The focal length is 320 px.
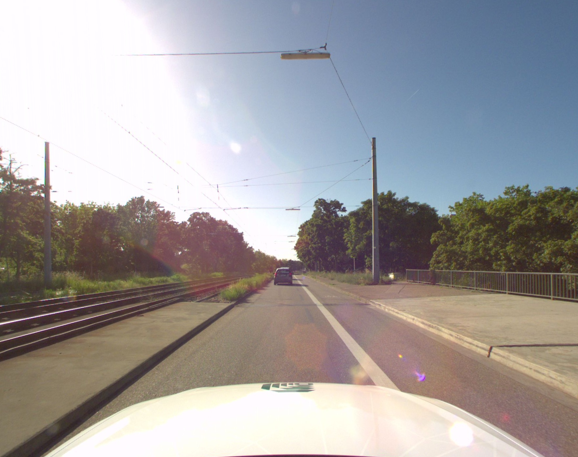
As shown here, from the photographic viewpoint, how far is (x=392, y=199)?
36508 millimetres

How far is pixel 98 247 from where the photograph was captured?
3846 centimetres

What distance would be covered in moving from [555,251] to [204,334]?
15.2 m

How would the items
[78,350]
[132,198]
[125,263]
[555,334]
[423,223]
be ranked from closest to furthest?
[78,350]
[555,334]
[423,223]
[125,263]
[132,198]

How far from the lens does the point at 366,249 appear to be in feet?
127

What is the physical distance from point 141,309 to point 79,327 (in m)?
2.69

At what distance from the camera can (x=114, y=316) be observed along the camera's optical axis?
25.9ft

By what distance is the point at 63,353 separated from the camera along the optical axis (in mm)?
4792

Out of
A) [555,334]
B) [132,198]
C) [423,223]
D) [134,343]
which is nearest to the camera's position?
[134,343]

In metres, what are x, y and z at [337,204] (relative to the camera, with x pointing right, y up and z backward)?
(6.51, 3.02, -44.15)

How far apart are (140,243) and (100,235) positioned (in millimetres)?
12750

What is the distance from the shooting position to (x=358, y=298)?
1514 cm

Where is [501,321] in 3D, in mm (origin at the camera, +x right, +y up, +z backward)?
(5007, -2191, -7403)

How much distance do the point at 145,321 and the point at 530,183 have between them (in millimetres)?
40124

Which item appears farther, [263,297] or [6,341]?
[263,297]

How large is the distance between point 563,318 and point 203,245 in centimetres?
6563

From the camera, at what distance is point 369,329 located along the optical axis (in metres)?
7.47

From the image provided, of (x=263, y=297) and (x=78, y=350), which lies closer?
(x=78, y=350)

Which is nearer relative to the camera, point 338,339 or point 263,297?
point 338,339

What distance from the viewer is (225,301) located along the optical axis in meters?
13.0

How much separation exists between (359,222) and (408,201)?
625 centimetres

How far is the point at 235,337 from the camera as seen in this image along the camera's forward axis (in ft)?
21.7

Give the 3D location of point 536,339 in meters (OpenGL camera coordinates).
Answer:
(4.48, -1.99, -5.66)
